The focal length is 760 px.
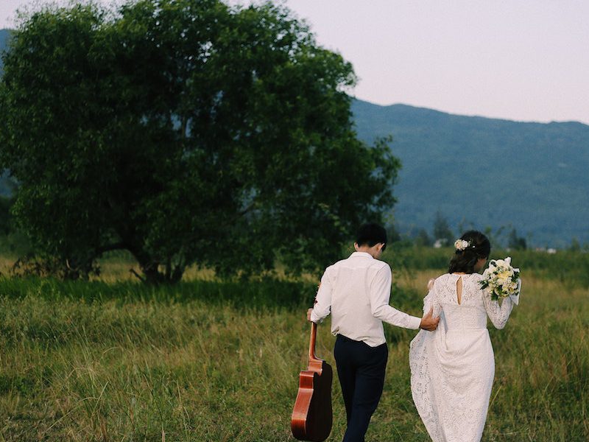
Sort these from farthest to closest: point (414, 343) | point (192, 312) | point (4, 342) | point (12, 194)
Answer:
point (12, 194)
point (192, 312)
point (4, 342)
point (414, 343)

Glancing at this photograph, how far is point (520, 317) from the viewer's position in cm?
1643

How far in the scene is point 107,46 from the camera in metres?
18.1

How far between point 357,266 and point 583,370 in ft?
16.5

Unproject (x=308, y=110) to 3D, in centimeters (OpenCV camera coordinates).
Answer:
(36, -271, 1871)

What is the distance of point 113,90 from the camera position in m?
18.4

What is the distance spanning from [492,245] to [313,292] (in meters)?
12.1

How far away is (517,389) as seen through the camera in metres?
9.49

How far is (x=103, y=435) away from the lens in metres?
7.60

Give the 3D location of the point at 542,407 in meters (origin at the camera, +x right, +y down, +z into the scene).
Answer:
(3.02, 2.28, 9.06)

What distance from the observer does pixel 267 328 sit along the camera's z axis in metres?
13.0

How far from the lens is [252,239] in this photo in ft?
60.9

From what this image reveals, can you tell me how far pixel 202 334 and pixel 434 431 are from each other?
6501mm

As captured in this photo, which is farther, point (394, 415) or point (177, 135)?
point (177, 135)

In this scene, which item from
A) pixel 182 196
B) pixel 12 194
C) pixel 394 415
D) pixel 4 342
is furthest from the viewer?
pixel 12 194

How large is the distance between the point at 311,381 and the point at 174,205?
1185 cm

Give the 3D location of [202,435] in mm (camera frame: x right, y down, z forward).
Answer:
(-934, 2177, 7827)

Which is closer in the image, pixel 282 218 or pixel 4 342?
pixel 4 342

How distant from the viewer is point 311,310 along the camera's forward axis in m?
6.53

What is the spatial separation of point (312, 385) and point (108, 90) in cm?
1352

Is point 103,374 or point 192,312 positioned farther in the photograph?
point 192,312

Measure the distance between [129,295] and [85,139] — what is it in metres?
3.78

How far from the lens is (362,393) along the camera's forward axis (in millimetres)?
6345
